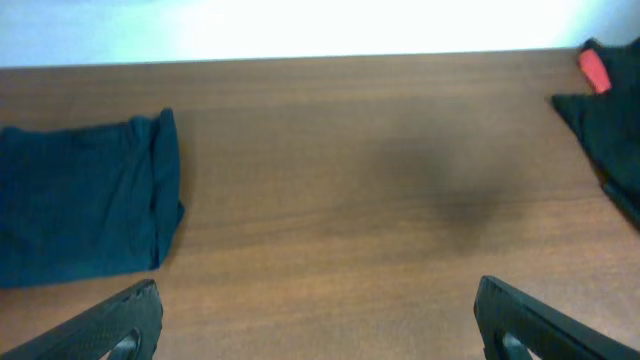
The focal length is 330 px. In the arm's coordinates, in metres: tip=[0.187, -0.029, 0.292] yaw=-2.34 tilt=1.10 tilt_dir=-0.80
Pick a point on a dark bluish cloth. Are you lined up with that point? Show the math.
Dark bluish cloth: at (92, 210)
Going straight down, the gripper lands: below the picture
Gap right in the picture ≈ -0.267 m
Gap up in the picture ≈ 0.176 m
Picture right, in the arm's axes = (cos(yaw), sin(yaw)) = (cos(-2.34), sin(-2.34)) = (-0.696, -0.718)
Picture up, in the arm's axes = (-sin(yaw), cos(yaw)) = (0.718, -0.696)
Move = gap right * picture right + gap up * picture up = -0.267 * (-0.696, -0.718) + 0.176 * (0.718, -0.696) = (0.312, 0.069) m
New position = tip + move = (0.187, -0.029) + (0.312, 0.069) = (0.499, 0.040) m
Length of the move = sqrt(0.312^2 + 0.069^2) = 0.320 m
Lined up (within 0.02 m)? 0.320 >= 0.02, so no
